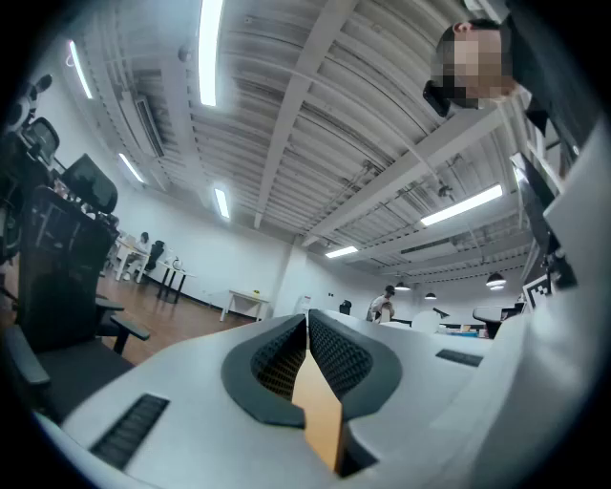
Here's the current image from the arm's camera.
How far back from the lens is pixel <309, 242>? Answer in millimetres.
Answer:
around 4144 mm
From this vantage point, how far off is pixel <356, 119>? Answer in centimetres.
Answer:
around 134.6 cm
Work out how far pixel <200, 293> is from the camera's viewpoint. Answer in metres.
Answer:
around 3.239 m
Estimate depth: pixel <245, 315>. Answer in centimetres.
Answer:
around 366.9 cm
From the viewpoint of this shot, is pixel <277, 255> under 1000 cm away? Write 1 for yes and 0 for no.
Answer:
1
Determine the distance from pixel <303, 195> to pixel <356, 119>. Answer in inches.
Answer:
around 69.0 in
